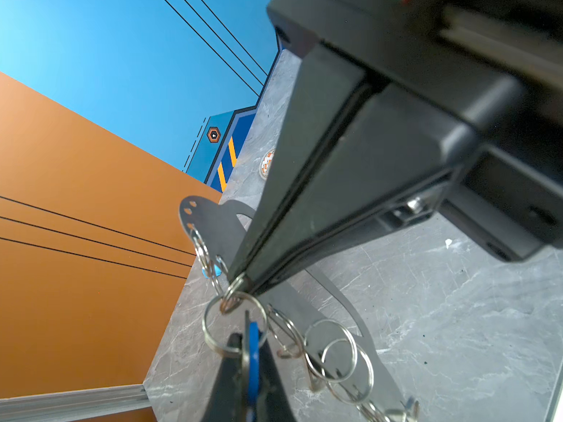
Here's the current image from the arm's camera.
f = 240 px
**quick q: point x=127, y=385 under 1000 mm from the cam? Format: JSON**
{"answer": true}

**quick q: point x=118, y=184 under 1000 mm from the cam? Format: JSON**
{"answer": true}

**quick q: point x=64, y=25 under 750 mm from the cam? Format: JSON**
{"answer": true}

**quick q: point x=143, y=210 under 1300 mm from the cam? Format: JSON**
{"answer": true}

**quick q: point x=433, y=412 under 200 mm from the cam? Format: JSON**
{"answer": false}

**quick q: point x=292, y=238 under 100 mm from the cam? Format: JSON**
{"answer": true}

